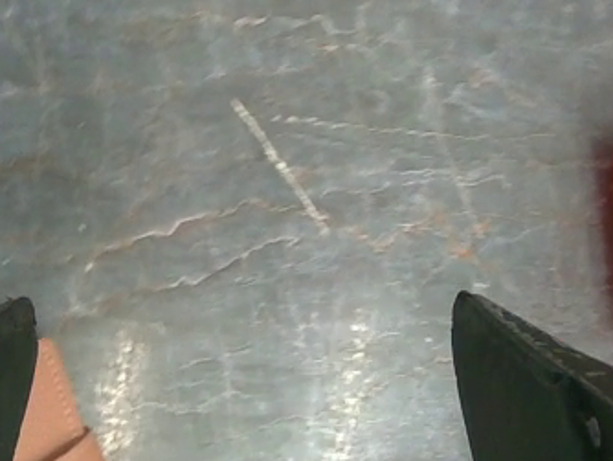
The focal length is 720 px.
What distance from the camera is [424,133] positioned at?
0.34 meters

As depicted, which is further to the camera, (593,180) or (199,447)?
(593,180)

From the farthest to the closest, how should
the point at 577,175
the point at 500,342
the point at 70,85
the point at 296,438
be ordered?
the point at 577,175 > the point at 296,438 > the point at 70,85 > the point at 500,342

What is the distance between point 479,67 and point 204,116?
0.15 m

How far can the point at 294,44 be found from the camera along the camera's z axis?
0.997 ft

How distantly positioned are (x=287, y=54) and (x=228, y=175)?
5.9 cm

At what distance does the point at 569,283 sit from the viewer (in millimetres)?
391

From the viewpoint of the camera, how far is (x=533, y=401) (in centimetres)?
10.9

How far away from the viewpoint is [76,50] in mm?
257

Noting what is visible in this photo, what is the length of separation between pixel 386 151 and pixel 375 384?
0.344ft

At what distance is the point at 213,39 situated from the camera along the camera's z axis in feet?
0.94

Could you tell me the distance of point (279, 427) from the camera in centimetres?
30.1

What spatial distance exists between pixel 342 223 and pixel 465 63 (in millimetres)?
105

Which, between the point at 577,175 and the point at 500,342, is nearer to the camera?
the point at 500,342

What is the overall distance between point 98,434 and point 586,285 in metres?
0.27

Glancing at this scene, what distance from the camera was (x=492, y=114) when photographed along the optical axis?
0.36 meters

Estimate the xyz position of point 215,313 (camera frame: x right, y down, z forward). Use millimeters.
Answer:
(-36, 33, 286)

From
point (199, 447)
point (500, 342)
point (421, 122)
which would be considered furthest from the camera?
point (421, 122)

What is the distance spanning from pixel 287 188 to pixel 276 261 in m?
0.03

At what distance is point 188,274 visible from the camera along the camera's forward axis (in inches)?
11.01

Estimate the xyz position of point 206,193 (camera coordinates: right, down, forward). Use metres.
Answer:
(-0.040, -0.015, 0.284)

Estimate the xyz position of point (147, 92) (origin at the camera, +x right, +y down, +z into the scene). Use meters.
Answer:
(-0.061, -0.053, 0.271)
